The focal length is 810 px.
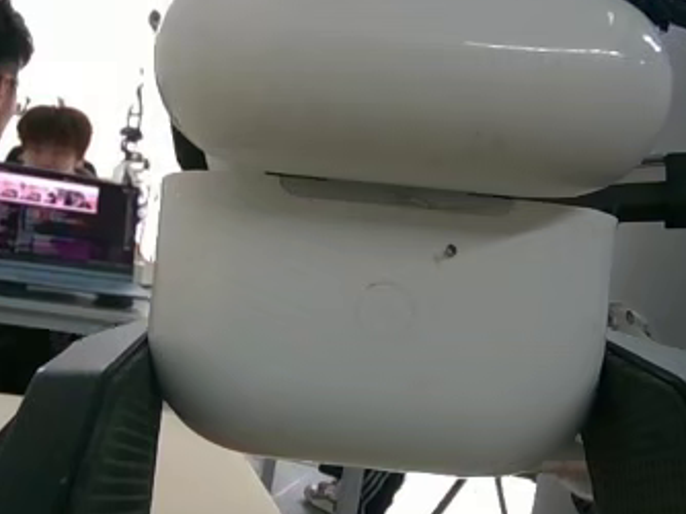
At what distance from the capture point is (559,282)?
0.287 feet

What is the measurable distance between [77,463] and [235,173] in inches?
1.41

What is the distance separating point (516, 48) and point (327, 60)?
0.057ft

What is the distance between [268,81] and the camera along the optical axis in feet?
0.25

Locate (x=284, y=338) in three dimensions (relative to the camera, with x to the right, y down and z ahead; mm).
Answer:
(-6, 9, 87)

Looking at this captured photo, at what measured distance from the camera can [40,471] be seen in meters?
0.06

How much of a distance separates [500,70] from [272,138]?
2.2 centimetres

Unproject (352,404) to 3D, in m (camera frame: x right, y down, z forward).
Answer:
(0.001, 0.016, 0.088)

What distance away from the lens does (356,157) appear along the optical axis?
81mm

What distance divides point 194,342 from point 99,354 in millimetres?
10

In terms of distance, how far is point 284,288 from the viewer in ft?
0.29

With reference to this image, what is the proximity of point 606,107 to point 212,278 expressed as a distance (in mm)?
43

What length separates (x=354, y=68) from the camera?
0.247 feet

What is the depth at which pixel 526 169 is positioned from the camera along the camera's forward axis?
80mm

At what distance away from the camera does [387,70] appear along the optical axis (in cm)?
7.6

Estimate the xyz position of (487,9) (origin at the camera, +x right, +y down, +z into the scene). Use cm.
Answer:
(1.3, -2.3, 7.8)

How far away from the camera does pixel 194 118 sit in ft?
0.26
